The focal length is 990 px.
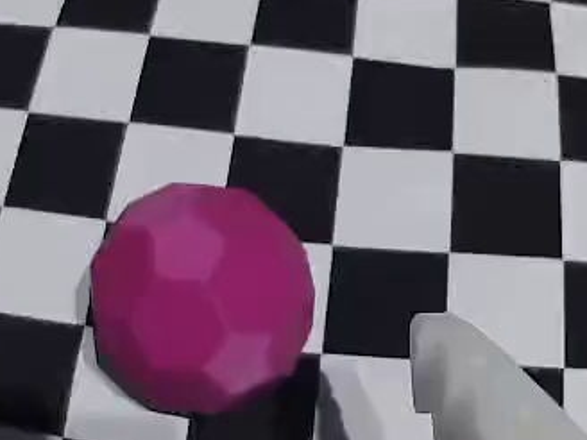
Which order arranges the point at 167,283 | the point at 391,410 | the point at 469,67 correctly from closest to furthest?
1. the point at 167,283
2. the point at 391,410
3. the point at 469,67

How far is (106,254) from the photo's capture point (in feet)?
0.461

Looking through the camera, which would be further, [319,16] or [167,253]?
[319,16]

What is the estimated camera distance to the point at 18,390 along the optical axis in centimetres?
15.6

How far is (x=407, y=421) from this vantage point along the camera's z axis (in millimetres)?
154

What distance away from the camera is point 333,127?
0.181 meters

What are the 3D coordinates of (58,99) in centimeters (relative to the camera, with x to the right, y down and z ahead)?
(-4.5, -2.3, 18.3)

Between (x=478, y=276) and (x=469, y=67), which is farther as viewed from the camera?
(x=469, y=67)

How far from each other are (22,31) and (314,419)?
9.9cm

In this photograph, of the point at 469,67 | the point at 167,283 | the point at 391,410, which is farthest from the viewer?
the point at 469,67

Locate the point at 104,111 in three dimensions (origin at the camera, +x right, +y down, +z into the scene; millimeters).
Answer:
(-36, -20, 182)

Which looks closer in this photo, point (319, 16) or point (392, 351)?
point (392, 351)

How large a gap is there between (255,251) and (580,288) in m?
0.061

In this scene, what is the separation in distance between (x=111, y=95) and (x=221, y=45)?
0.078 ft

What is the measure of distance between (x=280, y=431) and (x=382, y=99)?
0.067m

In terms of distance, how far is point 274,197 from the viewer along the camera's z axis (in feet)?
0.571

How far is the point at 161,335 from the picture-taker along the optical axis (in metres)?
0.133

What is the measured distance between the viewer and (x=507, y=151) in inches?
6.98

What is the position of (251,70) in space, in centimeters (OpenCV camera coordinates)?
(-0.8, -2.9, 18.7)

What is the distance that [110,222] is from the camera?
6.75 inches

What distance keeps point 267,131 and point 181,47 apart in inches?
1.02

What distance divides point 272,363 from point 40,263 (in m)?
0.053

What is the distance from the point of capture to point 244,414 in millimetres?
155
